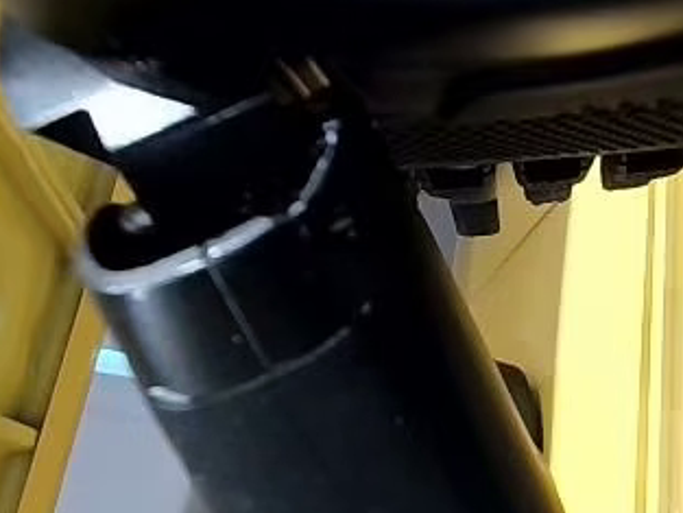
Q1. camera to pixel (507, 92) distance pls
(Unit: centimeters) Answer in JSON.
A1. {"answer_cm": 6.1}

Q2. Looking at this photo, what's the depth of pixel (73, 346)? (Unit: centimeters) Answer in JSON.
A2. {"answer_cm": 54.7}

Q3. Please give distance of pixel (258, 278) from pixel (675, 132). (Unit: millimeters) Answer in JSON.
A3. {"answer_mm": 49}

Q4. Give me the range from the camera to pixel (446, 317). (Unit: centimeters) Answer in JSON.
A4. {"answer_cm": 6.6}

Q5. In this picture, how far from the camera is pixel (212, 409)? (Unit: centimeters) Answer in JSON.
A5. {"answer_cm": 6.4}

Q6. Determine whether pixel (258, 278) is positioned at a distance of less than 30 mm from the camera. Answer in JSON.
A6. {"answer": false}

